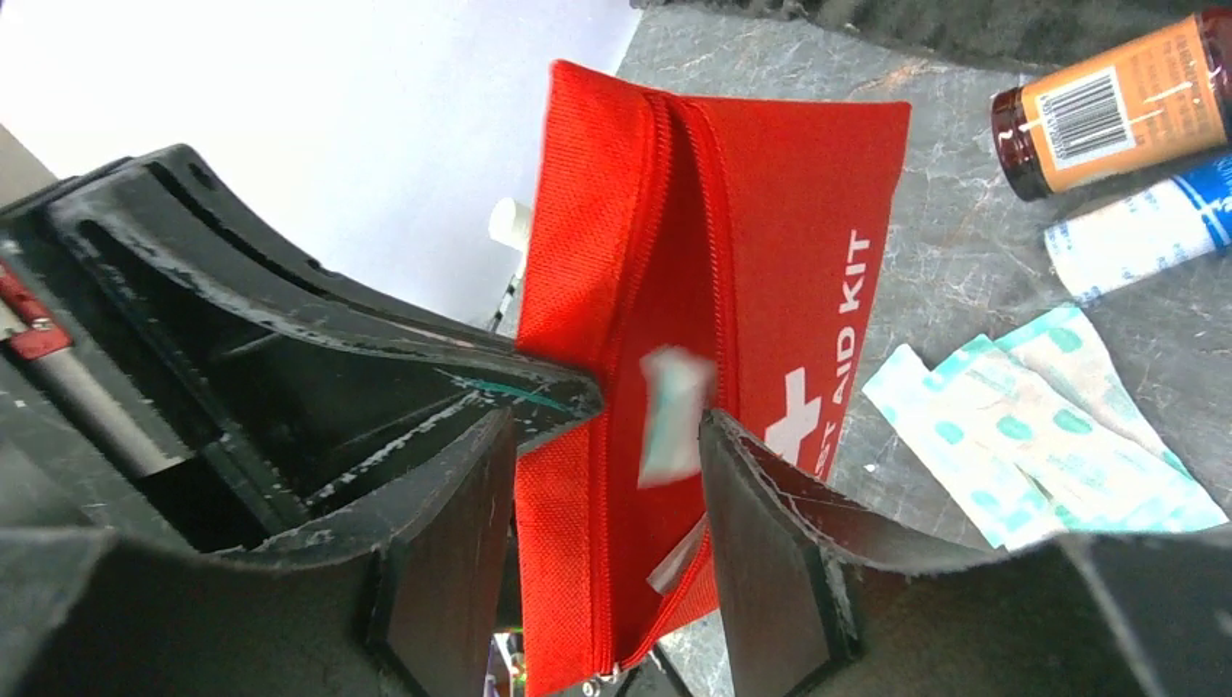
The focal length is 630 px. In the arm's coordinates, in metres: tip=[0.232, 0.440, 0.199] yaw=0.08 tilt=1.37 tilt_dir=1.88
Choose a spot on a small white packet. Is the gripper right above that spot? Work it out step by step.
Small white packet: at (677, 373)
Spot straight below the gripper: (935, 497)
Offset right in the image ≈ -0.002 m
Offset up in the image ≈ 0.018 m
Image right, in the arm's axes = (cos(yaw), sin(yaw)) = (cos(0.08), sin(0.08)) = (0.997, 0.080)
Image up, in the arm's axes = (-sin(yaw), cos(yaw)) = (-0.080, 0.997)
Move = offset right × image right + offset up × image up = -0.002 × (0.997, 0.080) + 0.018 × (-0.080, 0.997) = (-0.003, 0.018) m
New position = tip + move = (0.232, 0.440) + (-0.003, 0.018) = (0.229, 0.458) m
Length of the move = √((-0.003)² + 0.018²) = 0.018 m
Lined up (within 0.02 m)? 0.018 < 0.02, so yes
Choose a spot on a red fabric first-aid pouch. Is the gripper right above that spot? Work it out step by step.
Red fabric first-aid pouch: at (712, 202)
Spot straight below the gripper: (935, 497)
Offset right in the image ≈ 0.032 m (measured parallel to the ground, though from here the point appears left of the landing spot)
Offset up in the image ≈ 0.048 m
Image right, in the arm's axes = (cos(yaw), sin(yaw)) = (cos(0.08), sin(0.08)) = (0.997, 0.080)
Image up, in the arm's axes = (-sin(yaw), cos(yaw)) = (-0.080, 0.997)
Move = offset right × image right + offset up × image up = 0.032 × (0.997, 0.080) + 0.048 × (-0.080, 0.997) = (0.028, 0.050) m
New position = tip + move = (0.232, 0.440) + (0.028, 0.050) = (0.260, 0.490) m
Length of the move = √(0.028² + 0.050²) = 0.057 m
Lined up (within 0.02 m)? 0.057 ≥ 0.02, so no
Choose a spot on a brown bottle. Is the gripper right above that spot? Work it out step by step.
Brown bottle: at (1131, 109)
Spot straight below the gripper: (935, 497)
Offset right in the image ≈ 0.103 m
Offset up in the image ≈ 0.109 m
Image right, in the arm's axes = (cos(yaw), sin(yaw)) = (cos(0.08), sin(0.08)) = (0.997, 0.080)
Image up, in the arm's axes = (-sin(yaw), cos(yaw)) = (-0.080, 0.997)
Move = offset right × image right + offset up × image up = 0.103 × (0.997, 0.080) + 0.109 × (-0.080, 0.997) = (0.094, 0.117) m
New position = tip + move = (0.232, 0.440) + (0.094, 0.117) = (0.326, 0.557) m
Length of the move = √(0.094² + 0.117²) = 0.150 m
Lined up (within 0.02 m)? 0.150 ≥ 0.02, so no
